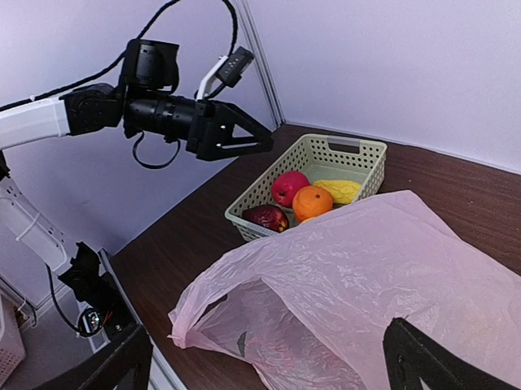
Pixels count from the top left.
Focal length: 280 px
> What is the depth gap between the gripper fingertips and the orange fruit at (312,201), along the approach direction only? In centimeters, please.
The orange fruit at (312,201): 37.2 centimeters.
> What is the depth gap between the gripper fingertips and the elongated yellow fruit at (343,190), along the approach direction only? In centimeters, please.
The elongated yellow fruit at (343,190): 40.9 centimeters.
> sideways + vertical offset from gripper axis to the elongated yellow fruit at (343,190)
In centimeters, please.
Shift 14.6 centimeters right and 11.3 centimeters down.
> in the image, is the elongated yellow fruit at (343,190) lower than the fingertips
No.
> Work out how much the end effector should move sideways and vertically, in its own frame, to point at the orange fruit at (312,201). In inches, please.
It's 3.2 inches right and 4.6 inches down.
